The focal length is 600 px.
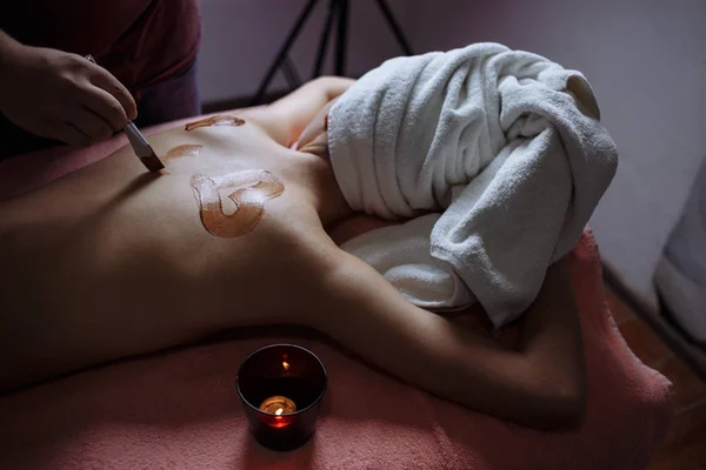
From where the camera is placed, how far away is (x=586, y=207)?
849 millimetres

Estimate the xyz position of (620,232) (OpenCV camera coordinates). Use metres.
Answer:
(0.65, -0.01, 1.45)

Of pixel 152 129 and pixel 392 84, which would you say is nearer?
pixel 392 84

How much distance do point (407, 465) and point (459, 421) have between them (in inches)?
3.6

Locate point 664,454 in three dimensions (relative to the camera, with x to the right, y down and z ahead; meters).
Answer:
(0.63, 0.44, 1.21)

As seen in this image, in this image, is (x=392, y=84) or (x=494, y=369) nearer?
(x=494, y=369)

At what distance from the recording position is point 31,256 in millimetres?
712

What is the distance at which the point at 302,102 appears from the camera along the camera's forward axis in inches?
43.3

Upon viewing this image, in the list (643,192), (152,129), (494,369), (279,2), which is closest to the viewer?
(494,369)

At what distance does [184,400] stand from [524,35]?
53.2 inches

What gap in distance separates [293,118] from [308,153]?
14cm

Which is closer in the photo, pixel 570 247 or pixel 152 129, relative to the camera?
pixel 570 247

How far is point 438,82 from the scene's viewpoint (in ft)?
2.95

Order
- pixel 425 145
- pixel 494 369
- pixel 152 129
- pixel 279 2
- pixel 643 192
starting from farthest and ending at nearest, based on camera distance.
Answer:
1. pixel 279 2
2. pixel 643 192
3. pixel 152 129
4. pixel 425 145
5. pixel 494 369

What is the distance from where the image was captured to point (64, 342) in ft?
2.38

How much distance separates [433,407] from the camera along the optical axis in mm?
783

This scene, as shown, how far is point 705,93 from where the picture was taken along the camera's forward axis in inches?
46.0

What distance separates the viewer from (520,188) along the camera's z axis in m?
0.81

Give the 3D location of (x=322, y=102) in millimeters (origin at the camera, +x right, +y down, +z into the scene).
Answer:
(-56, -248, 1121)

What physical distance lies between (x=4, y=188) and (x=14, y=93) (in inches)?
12.4

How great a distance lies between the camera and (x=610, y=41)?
1.34 meters

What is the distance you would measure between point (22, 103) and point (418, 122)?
52cm

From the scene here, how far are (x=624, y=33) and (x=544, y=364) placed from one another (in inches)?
34.6
